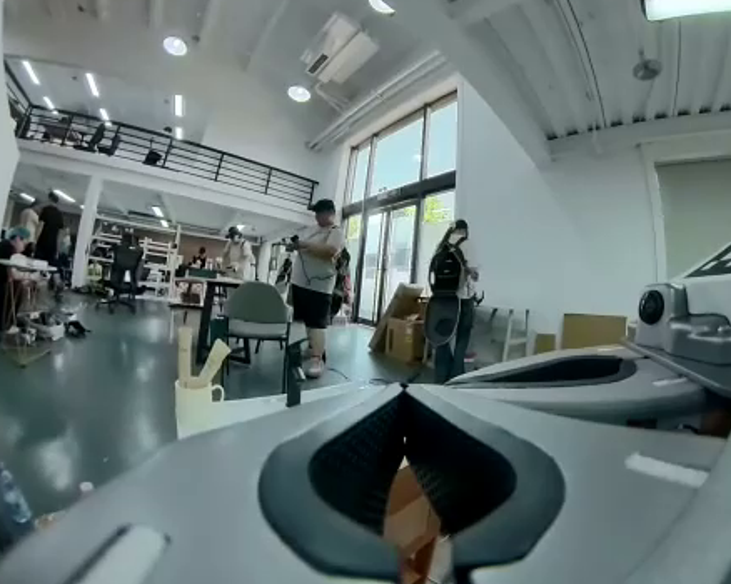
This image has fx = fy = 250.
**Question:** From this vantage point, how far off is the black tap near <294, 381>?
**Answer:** 68.8 centimetres.

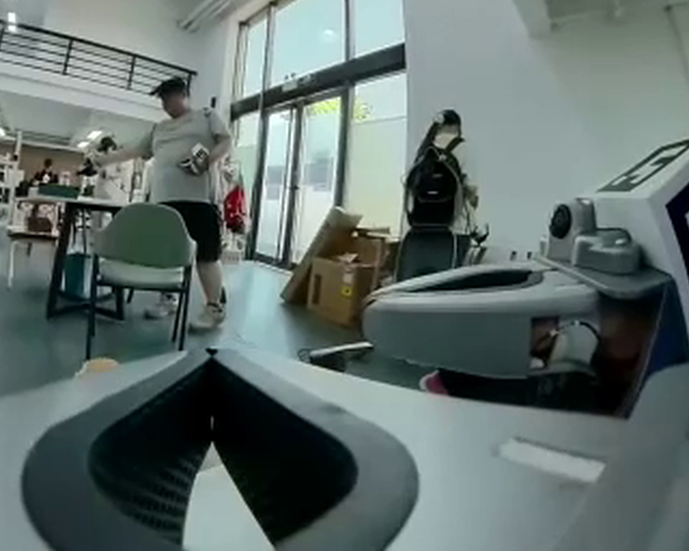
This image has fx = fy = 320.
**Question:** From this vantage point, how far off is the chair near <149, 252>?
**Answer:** 118.5 centimetres.

